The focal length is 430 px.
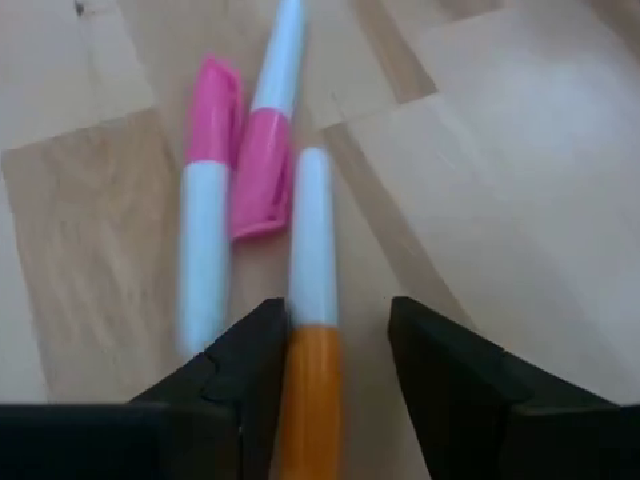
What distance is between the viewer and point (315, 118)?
0.133 metres

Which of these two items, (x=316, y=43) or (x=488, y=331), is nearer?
(x=488, y=331)

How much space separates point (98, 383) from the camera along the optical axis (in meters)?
0.098

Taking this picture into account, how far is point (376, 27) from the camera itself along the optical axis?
150mm

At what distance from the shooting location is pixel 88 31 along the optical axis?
137 mm

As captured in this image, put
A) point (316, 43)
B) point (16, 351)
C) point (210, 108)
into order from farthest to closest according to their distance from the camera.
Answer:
point (316, 43), point (210, 108), point (16, 351)

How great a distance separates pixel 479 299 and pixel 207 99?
0.093m

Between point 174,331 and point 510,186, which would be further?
point 510,186

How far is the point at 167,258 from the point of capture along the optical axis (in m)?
0.111

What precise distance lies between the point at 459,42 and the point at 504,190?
2.28 inches

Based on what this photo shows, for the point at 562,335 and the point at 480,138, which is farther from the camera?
the point at 480,138

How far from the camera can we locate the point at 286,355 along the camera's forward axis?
0.323ft

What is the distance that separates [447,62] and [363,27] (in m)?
0.031

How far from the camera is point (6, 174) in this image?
0.116m

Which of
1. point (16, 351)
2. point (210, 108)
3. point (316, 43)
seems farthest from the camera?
point (316, 43)

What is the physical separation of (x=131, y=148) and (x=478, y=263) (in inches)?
4.05

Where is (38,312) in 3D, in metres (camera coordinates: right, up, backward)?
(-0.069, -0.018, -0.103)

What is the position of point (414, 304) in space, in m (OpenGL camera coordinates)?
(0.022, -0.015, -0.101)

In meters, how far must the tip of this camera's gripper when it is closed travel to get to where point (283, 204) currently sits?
0.033

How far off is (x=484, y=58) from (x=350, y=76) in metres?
0.048

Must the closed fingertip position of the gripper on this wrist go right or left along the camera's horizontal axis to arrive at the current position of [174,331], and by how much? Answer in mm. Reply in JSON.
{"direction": "left", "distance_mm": 42}

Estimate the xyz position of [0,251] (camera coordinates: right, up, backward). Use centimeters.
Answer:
(-8.3, -0.3, -10.7)

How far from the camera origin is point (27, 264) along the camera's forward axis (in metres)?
0.107

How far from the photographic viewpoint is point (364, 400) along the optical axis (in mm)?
103

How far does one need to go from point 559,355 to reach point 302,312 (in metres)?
0.068

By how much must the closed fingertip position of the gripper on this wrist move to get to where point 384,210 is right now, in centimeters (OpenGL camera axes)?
(1.2, 2.9, -1.3)

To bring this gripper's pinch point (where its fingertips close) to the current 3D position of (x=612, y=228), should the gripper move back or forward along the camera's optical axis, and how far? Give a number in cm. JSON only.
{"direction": "forward", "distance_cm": 1.9}
